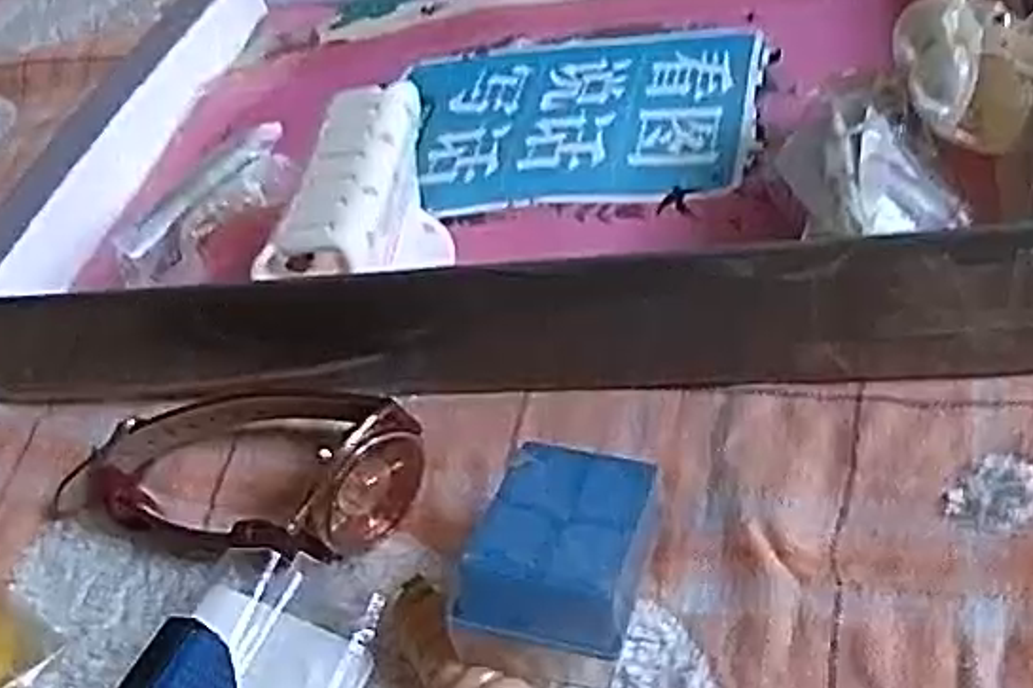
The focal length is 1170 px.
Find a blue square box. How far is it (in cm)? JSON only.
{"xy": [563, 537], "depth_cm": 21.2}
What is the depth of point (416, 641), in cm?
22.3
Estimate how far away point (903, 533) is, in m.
0.222
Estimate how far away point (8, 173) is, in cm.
42.8
